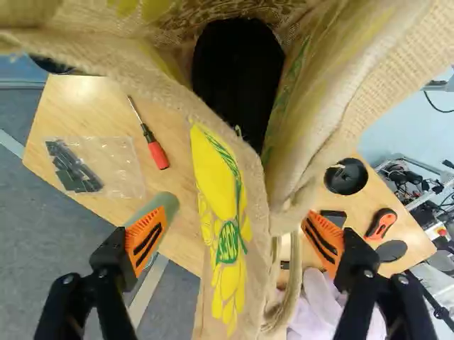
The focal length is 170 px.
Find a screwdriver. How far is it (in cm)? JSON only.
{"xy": [157, 151], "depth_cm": 39.1}
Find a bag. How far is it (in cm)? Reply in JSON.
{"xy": [360, 54], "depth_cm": 7.6}
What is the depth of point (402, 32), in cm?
6.7
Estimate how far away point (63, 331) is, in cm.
7.6
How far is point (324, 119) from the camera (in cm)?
8.9
